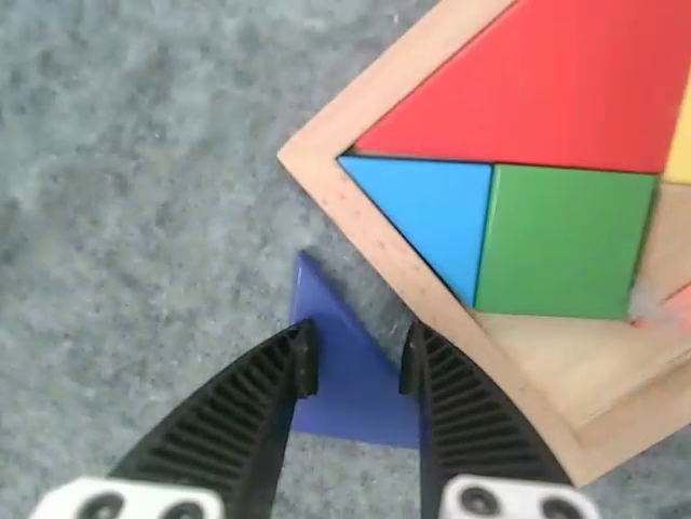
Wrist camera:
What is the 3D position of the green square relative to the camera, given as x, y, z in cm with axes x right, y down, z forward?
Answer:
(5.3, -0.6, 11.5)
